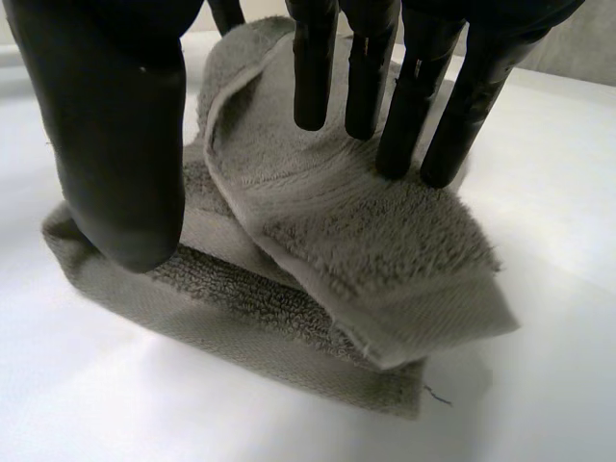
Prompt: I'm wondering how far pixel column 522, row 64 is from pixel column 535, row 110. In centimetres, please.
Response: 27.1 cm

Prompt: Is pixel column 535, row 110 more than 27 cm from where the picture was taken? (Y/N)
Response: Y

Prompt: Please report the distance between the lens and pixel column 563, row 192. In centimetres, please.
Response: 25.4 cm

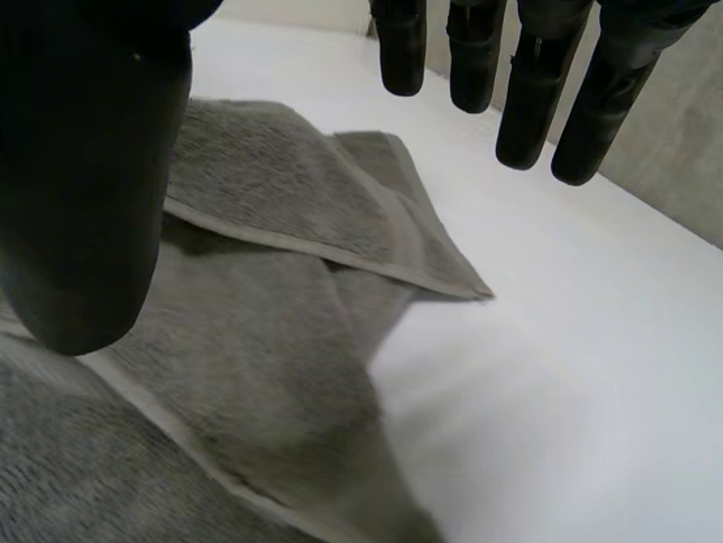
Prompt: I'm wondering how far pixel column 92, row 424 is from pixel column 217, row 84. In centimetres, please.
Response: 48.7 cm

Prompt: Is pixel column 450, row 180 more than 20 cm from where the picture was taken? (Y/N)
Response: Y

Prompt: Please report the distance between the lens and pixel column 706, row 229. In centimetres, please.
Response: 62.3 cm

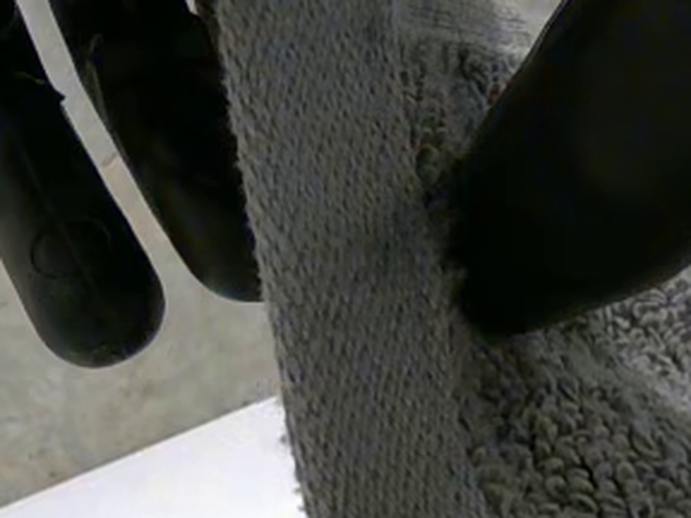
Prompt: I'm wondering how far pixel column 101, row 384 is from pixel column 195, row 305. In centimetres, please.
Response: 6.5 cm

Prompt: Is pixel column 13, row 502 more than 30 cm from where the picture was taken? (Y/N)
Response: Y

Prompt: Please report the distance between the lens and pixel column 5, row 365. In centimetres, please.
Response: 48.1 cm

